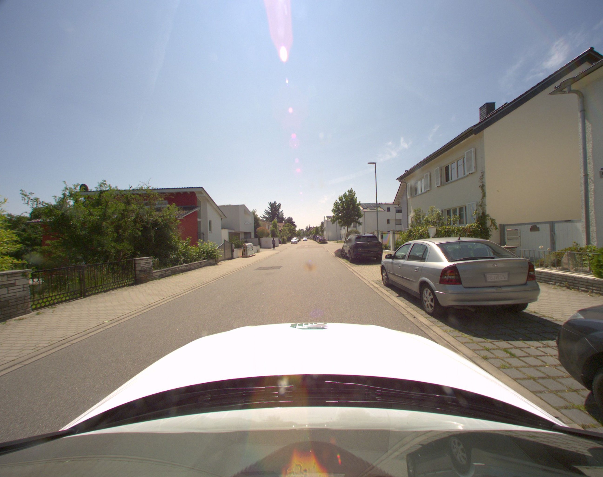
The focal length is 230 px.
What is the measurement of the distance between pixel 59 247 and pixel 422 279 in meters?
12.5

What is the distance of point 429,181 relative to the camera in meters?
16.8

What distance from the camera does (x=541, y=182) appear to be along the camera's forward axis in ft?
38.1

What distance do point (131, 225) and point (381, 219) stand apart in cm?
5217

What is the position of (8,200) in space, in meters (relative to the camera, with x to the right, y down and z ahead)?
(-6.11, -0.75, 4.64)

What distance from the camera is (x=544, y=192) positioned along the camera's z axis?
11.6 metres

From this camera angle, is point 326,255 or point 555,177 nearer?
point 555,177

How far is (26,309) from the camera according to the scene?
5.00m

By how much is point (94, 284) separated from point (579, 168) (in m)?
17.0

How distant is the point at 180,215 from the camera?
11667 mm

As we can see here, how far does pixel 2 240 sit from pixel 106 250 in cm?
540

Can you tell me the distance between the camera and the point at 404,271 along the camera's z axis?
5.23 meters

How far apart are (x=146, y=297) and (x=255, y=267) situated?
22.3 feet

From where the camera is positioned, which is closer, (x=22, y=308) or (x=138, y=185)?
(x=22, y=308)

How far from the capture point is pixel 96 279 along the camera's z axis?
705 centimetres

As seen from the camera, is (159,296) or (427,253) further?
(159,296)

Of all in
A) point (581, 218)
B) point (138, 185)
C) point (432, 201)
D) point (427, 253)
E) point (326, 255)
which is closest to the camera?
point (427, 253)

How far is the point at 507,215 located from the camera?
11660mm

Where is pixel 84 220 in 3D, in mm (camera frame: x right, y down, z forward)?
(-8535, -639, 8717)

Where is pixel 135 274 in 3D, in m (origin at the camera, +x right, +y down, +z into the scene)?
(-6.97, 1.51, 9.21)

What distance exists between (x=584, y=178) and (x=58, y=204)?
19.3m

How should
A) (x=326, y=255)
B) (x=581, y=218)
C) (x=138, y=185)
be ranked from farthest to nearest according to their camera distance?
(x=326, y=255) > (x=138, y=185) > (x=581, y=218)

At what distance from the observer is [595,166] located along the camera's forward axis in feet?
24.1
